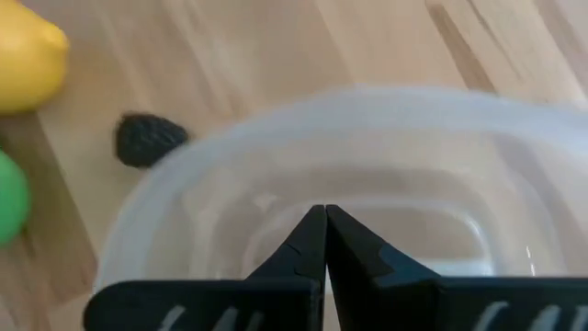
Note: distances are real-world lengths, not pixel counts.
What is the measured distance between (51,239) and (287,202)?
0.106 m

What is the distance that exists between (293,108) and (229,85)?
3.1 centimetres

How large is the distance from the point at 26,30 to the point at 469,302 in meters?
0.149

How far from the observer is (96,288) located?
12.8 cm

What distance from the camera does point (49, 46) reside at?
0.108m

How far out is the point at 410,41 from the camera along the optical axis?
132 millimetres

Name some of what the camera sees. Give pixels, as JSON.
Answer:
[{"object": "clear plastic tupperware tub", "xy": [386, 129]}]

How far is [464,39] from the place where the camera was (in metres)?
0.131

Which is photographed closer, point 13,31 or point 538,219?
point 13,31

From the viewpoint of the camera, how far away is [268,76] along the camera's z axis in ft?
0.435

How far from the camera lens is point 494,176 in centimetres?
12.5

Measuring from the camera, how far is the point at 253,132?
12.9cm

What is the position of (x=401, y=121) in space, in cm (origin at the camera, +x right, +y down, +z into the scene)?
(4.4, -2.0, 12.9)

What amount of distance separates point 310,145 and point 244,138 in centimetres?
2.8

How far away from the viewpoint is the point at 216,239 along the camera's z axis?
127 mm

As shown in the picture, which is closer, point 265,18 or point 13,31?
point 13,31

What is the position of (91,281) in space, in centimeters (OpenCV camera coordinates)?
(-9.1, 5.0, 12.9)
